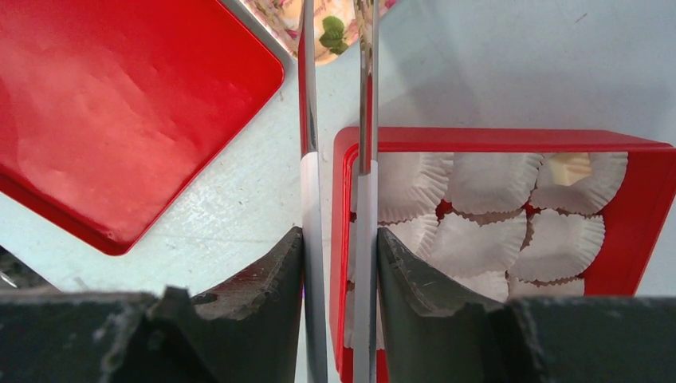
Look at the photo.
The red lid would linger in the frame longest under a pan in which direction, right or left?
left
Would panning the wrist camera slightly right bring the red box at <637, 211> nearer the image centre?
yes
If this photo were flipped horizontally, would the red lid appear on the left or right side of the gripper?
right
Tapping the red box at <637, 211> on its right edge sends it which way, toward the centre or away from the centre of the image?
toward the centre
